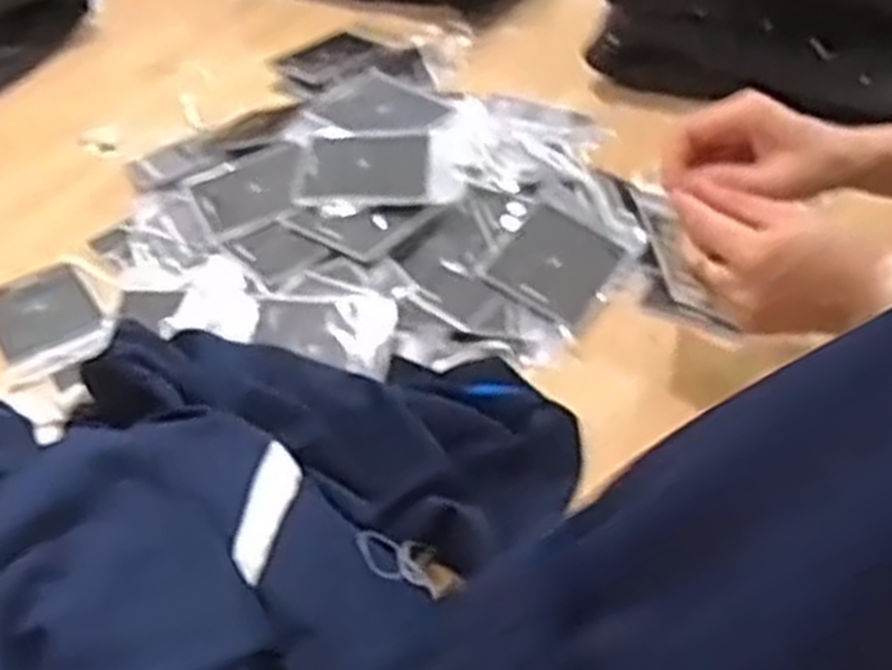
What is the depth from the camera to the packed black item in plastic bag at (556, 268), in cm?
82.6
